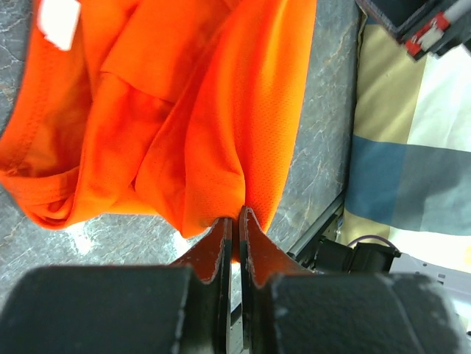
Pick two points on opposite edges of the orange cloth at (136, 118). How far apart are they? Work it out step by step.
Actual size ≈ 14.8 cm
Edges: (12, 118), (299, 118)
Apparent size = 299 − 12 = 287 px
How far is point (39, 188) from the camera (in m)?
0.15
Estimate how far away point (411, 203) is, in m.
0.53
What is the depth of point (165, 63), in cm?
18.0
